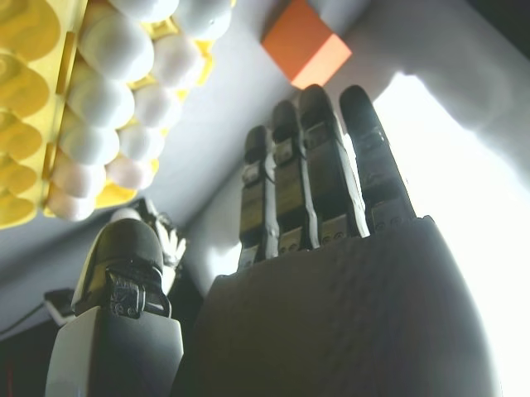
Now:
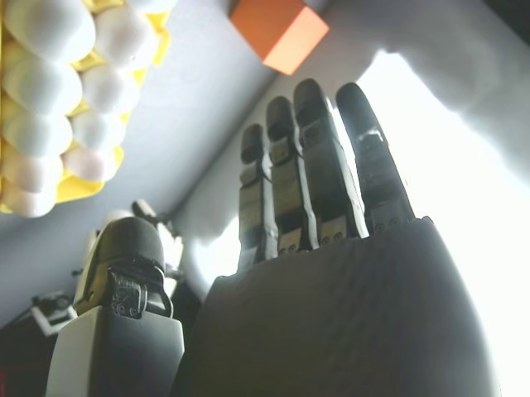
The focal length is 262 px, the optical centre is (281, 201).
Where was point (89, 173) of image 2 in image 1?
[129, 181]
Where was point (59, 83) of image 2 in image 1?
[117, 99]
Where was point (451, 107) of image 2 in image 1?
[467, 127]
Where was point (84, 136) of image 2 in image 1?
[128, 147]
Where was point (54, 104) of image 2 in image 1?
[110, 118]
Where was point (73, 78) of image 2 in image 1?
[128, 96]
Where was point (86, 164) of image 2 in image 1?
[127, 173]
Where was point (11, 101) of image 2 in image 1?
[71, 114]
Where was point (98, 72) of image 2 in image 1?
[148, 91]
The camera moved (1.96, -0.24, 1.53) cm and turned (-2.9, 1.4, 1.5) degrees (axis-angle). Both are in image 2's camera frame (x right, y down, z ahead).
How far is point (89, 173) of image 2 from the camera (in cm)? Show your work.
Same point in image 1: (129, 181)
Lens distortion: too large to triangulate
Estimated depth ≈ 23.2 cm
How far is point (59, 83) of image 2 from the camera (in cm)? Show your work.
Same point in image 1: (117, 99)
Lens distortion: too large to triangulate
Estimated depth ≈ 16.3 cm
